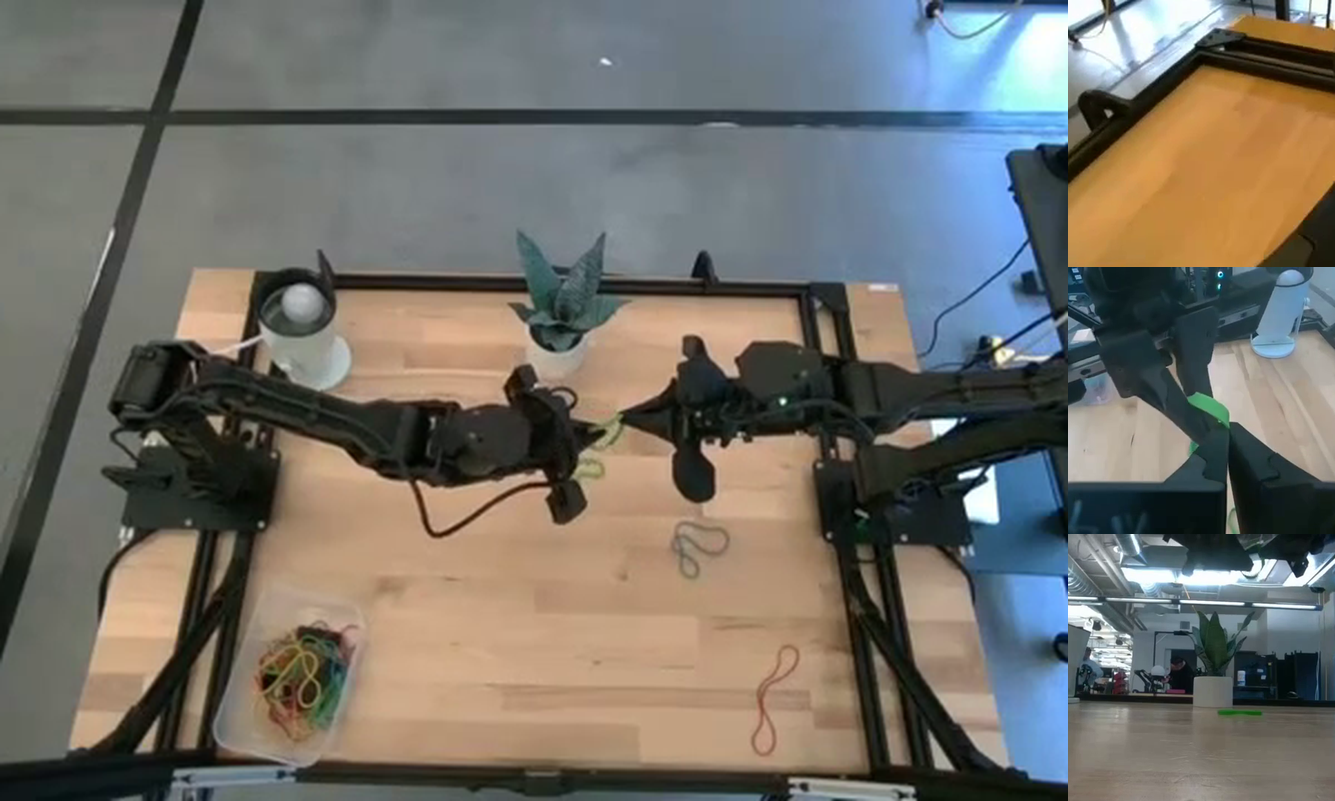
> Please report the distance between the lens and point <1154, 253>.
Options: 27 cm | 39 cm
39 cm
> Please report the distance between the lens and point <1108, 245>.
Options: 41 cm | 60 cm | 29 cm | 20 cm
41 cm
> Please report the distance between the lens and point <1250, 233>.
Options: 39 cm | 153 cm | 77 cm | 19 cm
39 cm
